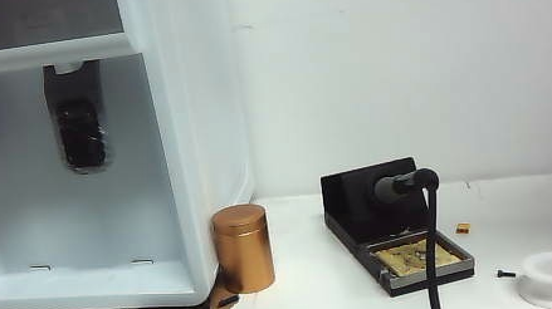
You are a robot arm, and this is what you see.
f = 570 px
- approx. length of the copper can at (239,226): 7.3 cm.
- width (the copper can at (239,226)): 4.4 cm.
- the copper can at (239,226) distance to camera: 45.0 cm.
